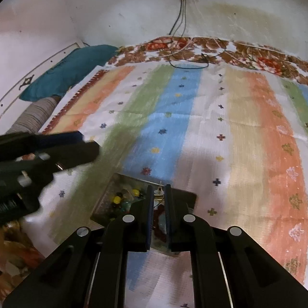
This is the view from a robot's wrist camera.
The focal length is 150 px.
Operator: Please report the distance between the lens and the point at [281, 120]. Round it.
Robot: It's roughly 31 centimeters from the lens.
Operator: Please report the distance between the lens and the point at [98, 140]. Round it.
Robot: It's roughly 39 centimeters from the lens.
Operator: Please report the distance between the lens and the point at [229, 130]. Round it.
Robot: It's roughly 32 centimeters from the lens.
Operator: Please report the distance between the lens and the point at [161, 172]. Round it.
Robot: It's roughly 30 centimeters from the lens.
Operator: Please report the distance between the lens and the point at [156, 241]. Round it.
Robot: It's roughly 21 centimeters from the lens.
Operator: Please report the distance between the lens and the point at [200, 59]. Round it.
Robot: It's roughly 61 centimeters from the lens.
